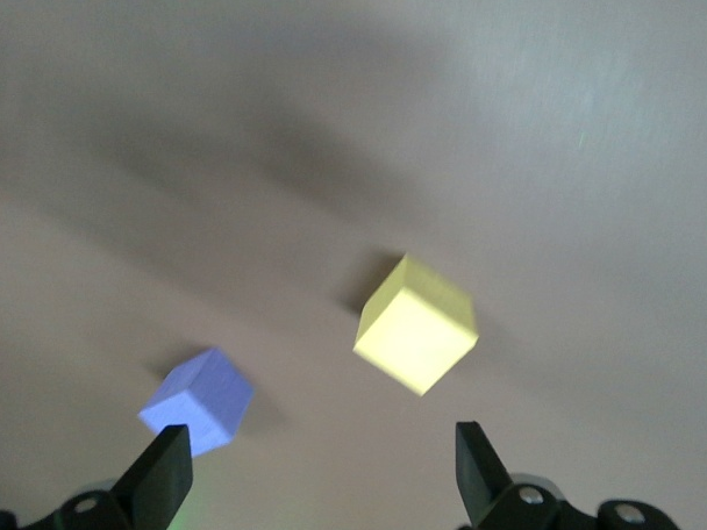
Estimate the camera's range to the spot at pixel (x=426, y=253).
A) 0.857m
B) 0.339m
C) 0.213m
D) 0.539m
B
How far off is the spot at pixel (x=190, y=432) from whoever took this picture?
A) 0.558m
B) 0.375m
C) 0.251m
B
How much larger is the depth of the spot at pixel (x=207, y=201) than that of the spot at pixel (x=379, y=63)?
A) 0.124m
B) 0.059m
B
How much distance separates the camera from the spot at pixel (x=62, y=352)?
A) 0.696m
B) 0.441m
B
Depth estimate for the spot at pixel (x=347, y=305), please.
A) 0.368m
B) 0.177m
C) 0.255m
A
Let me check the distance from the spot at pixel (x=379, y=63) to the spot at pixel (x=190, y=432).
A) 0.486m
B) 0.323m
B
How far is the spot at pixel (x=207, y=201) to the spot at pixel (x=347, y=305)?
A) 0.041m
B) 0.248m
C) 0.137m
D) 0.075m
C
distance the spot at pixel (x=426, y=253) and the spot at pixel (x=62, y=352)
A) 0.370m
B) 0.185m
A
